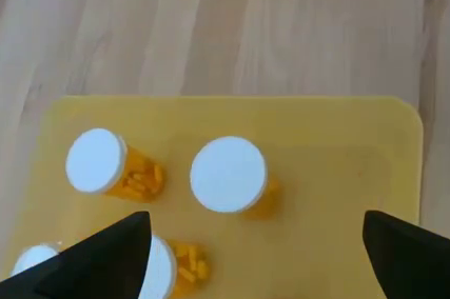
For someone being photographed and looking back at this camera, is the yellow tray at pixel (x=338, y=143) on their right or left?
left
Would tapping the yellow tray at pixel (x=338, y=143) from the left move it closer to the middle of the image?
no
